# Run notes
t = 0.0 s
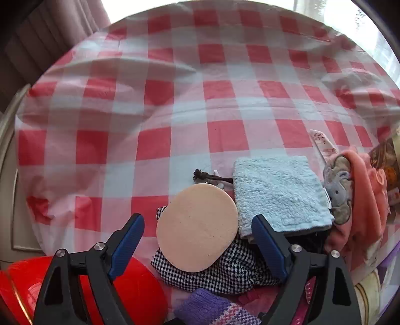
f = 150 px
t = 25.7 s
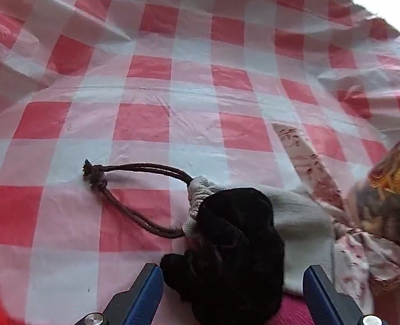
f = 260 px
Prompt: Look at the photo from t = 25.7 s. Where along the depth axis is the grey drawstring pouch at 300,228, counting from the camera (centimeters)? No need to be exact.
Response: 19 centimeters

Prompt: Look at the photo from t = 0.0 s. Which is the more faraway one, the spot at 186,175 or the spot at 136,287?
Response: the spot at 186,175

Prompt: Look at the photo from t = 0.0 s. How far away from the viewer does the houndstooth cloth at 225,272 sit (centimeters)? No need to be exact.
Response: 12 centimeters

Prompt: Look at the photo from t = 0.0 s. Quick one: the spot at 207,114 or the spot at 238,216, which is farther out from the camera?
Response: the spot at 207,114

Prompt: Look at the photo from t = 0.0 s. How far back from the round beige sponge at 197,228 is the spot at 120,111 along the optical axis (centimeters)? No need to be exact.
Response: 7 centimeters

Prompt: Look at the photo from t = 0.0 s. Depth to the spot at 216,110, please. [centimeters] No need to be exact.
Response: 24 centimeters

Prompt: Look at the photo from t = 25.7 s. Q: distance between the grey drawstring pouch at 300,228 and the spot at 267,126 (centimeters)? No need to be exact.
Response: 15 centimeters

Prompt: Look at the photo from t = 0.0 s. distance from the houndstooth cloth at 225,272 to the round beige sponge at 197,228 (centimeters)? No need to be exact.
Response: 5 centimeters

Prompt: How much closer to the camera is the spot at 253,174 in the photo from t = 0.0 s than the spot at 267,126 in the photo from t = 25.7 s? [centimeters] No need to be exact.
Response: 15 centimeters

